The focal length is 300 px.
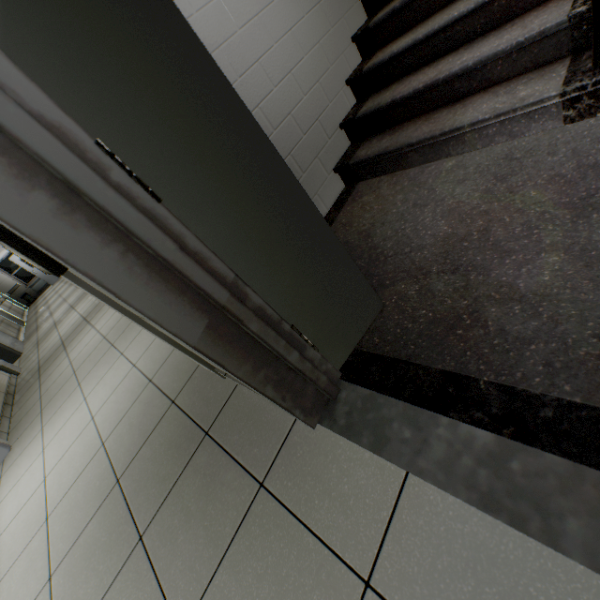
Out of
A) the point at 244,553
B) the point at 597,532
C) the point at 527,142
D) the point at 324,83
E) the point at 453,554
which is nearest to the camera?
the point at 597,532

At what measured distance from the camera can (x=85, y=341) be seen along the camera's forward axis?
4234 mm

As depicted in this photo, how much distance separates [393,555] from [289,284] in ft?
2.73

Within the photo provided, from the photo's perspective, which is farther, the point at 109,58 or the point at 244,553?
the point at 244,553

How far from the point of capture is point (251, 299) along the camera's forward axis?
956 millimetres

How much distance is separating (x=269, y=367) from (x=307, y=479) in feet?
1.44

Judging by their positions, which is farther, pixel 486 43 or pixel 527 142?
pixel 486 43

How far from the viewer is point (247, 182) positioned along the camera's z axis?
35.0 inches

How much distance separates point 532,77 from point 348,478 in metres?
2.04

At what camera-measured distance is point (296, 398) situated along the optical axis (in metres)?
1.12

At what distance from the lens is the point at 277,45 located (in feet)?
6.25

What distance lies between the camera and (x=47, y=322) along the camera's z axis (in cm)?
802

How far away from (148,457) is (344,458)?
4.16 ft

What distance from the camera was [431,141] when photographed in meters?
1.75

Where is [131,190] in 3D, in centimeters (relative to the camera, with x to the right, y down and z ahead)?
(-40, -26, 71)

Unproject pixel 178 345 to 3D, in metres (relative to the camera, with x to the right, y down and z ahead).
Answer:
(-0.63, 0.23, 1.55)

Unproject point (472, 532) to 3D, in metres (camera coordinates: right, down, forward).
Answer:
(0.43, 0.58, 0.75)

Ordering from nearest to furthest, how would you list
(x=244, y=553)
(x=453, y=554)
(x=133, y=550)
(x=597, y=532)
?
(x=597, y=532), (x=453, y=554), (x=244, y=553), (x=133, y=550)

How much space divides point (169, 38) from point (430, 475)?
1332 millimetres

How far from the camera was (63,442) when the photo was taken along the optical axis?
253 cm

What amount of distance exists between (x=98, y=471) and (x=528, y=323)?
2471mm

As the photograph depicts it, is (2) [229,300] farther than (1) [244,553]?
No

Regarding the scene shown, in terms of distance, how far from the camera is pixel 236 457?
1.34 metres
